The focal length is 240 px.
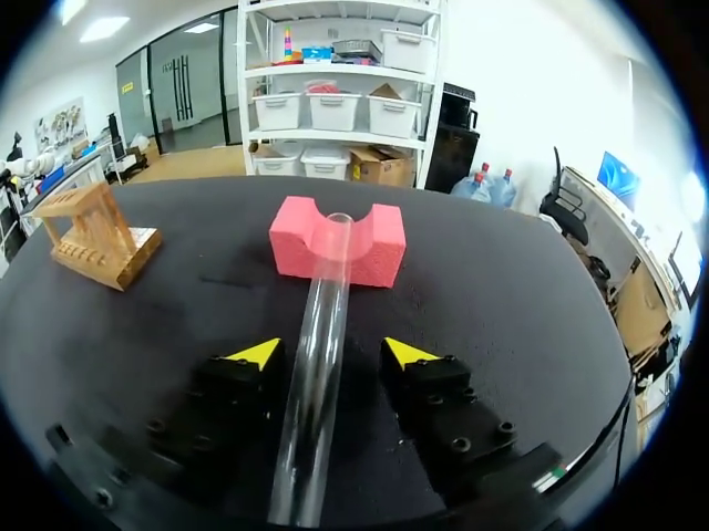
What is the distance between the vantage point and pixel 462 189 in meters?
1.276

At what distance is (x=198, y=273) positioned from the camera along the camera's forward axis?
0.506ft

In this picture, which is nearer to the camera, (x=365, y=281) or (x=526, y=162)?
(x=365, y=281)

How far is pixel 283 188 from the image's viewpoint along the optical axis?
25.7 centimetres

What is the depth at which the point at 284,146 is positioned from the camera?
4.969 feet

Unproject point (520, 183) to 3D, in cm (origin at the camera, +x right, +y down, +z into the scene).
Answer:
(169.5, -70.0, 164.2)

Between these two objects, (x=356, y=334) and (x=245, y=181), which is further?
(x=245, y=181)

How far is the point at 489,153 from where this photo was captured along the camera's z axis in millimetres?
1542

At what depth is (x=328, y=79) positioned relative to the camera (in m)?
1.325

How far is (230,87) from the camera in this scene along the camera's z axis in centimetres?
236.3

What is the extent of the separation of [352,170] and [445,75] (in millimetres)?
1063

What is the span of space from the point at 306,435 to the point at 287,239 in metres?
0.106

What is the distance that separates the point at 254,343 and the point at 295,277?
0.056 metres

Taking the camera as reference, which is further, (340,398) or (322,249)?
(322,249)

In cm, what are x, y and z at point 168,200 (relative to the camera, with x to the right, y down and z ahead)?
(-22.1, -7.3, 23.8)

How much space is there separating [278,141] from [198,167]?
57.12 inches

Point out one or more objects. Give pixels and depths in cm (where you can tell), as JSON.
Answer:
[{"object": "pink foam block", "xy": [381, 250], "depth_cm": 13.4}, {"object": "clear glass test tube", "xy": [321, 342]}]

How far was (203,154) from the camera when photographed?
2688mm
